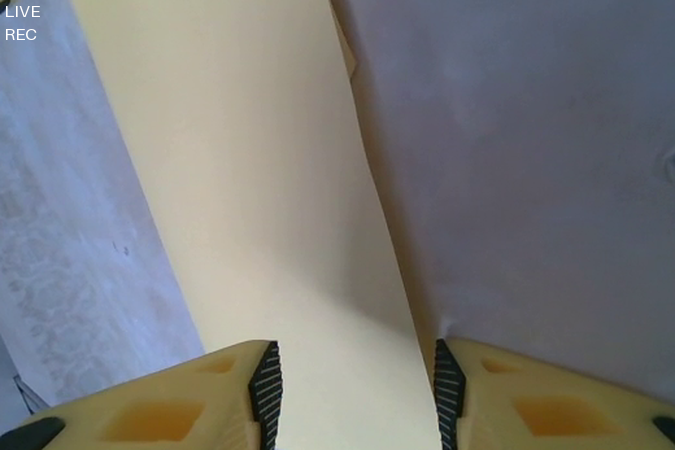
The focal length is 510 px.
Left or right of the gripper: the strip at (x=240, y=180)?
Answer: Left.
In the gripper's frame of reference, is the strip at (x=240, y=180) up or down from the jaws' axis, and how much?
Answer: 19 millimeters up.
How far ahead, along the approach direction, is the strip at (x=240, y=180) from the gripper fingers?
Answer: 37 millimeters.
